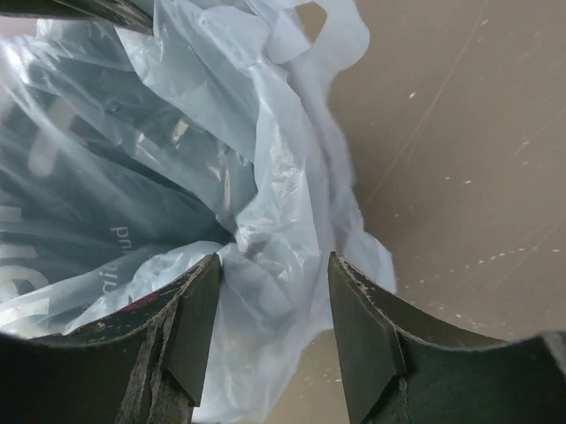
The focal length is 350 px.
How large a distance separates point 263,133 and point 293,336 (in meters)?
0.092

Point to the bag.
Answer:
(283, 222)

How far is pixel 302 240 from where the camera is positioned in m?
0.143

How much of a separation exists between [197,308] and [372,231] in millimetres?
294

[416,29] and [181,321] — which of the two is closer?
[181,321]

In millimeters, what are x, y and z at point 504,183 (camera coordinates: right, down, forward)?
(220, -31, 340)

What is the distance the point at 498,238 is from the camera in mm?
334

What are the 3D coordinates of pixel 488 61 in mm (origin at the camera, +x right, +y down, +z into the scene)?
(219, -164, 364)

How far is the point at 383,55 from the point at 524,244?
0.254 meters

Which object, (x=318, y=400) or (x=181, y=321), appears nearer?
(x=181, y=321)

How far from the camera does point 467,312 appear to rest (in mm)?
331

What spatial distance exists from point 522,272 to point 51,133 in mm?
406

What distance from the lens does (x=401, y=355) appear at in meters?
0.062

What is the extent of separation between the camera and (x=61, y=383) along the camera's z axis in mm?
45

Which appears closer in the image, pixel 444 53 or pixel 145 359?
pixel 145 359

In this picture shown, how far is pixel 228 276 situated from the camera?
0.482 ft

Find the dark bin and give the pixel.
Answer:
[107,203]

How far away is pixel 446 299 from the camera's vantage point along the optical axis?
339 millimetres

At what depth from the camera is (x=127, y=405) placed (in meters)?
0.061
